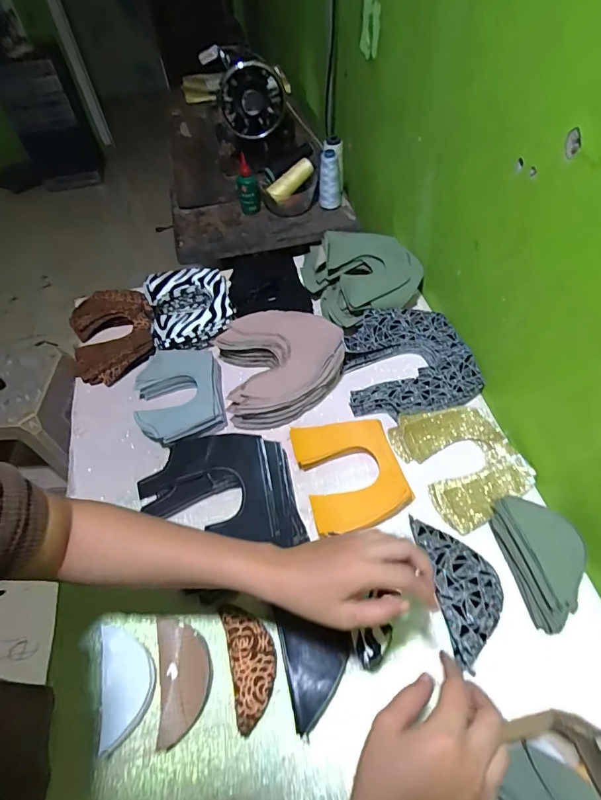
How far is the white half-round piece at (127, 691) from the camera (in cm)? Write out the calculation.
Opposite edges: (110, 622), (110, 755)
Actual size ≈ 13.9 cm
Size in pixels = 755 − 622 = 133 px
Focal length ≈ 430 px
Distance from the camera = focal length × actual size ÷ size in pixels = 430 × 13.9 ÷ 133 = 44.9 cm
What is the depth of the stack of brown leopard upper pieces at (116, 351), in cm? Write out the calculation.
Opposite edges: (110, 290), (110, 386)
Actual size ≈ 16.4 cm
Size in pixels = 386 − 290 = 96 px
Distance from the camera = focal length × actual size ÷ size in pixels = 430 × 16.4 ÷ 96 = 73.5 cm
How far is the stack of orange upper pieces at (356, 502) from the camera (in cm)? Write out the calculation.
Opposite edges: (338, 422), (369, 528)
Actual size ≈ 14.4 cm
Size in pixels = √((369 − 338)² + (528 − 422)²) = 110 px
Distance from the camera = focal length × actual size ÷ size in pixels = 430 × 14.4 ÷ 110 = 56.3 cm
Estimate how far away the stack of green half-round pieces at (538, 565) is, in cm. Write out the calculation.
Opposite edges: (500, 498), (560, 632)
Actual size ≈ 16.3 cm
Size in pixels = √((560 − 500)² + (632 − 498)²) = 147 px
Distance from the camera = focal length × actual size ÷ size in pixels = 430 × 16.3 ÷ 147 = 47.7 cm
